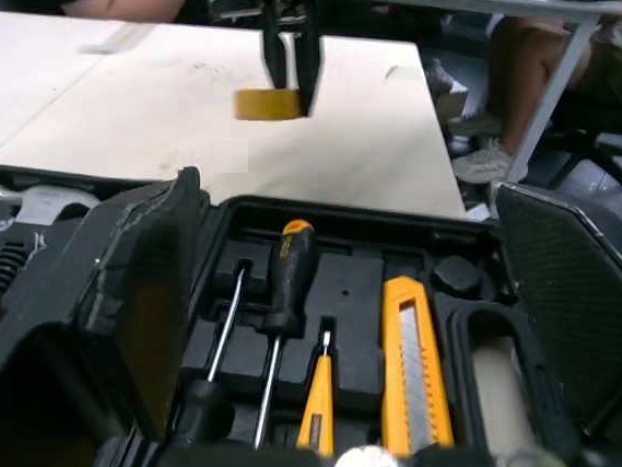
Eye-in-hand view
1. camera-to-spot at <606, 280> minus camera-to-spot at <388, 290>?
-7.4 in
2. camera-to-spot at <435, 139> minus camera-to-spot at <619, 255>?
15.1 in
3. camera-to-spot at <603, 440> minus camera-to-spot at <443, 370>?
-5.9 in
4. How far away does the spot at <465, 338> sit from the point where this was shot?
8.7 in
